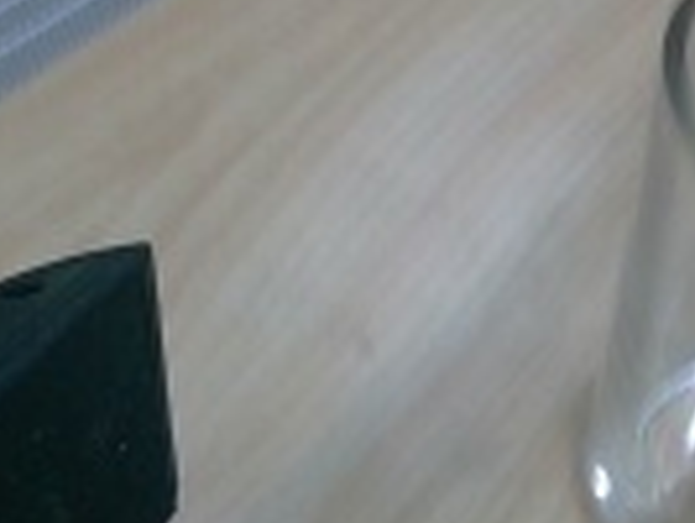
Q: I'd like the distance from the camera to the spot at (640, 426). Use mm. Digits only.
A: 187
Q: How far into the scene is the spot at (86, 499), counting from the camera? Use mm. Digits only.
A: 87
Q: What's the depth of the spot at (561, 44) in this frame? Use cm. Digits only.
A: 29.7
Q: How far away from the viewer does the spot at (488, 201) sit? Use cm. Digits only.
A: 26.7
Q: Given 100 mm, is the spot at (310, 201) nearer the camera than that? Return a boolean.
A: False
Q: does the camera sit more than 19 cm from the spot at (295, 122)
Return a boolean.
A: True
